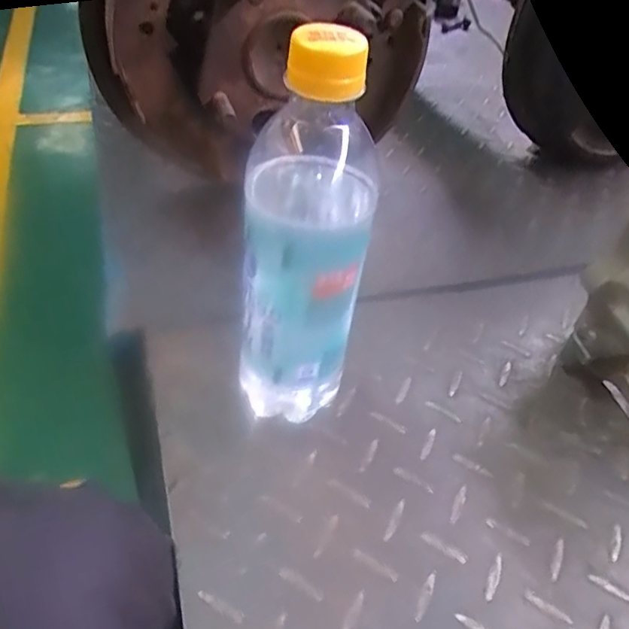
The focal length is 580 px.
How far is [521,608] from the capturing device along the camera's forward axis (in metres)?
0.282

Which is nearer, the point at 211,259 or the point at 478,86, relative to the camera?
the point at 211,259

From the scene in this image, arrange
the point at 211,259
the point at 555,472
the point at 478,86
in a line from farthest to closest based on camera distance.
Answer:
the point at 478,86
the point at 211,259
the point at 555,472

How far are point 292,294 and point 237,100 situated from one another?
0.775 ft

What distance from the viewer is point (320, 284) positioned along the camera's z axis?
10.49 inches

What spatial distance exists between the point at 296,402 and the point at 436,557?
11.2 centimetres

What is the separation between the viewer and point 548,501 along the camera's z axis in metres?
0.327

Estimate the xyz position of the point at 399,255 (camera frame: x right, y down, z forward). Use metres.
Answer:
(0.070, -0.048, 0.473)

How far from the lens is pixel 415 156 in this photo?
0.643 m

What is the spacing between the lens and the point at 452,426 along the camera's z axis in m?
0.357

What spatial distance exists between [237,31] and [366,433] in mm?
295

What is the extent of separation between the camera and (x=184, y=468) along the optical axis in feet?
1.029

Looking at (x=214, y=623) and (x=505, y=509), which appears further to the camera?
(x=505, y=509)

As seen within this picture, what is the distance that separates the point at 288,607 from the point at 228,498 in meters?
0.062

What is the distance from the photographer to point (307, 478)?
1.047 feet

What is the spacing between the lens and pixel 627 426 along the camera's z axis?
37.5 cm

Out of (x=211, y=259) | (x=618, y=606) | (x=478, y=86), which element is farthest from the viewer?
(x=478, y=86)

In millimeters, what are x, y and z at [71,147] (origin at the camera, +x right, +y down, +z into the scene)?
(-908, -626, 2172)

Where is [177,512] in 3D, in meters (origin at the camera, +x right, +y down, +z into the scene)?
(-0.070, 0.101, 0.297)

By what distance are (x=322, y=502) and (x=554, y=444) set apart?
0.151 metres

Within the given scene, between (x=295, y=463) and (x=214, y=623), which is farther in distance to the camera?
(x=295, y=463)

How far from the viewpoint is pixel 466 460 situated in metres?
0.340

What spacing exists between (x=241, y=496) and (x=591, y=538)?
0.190 m
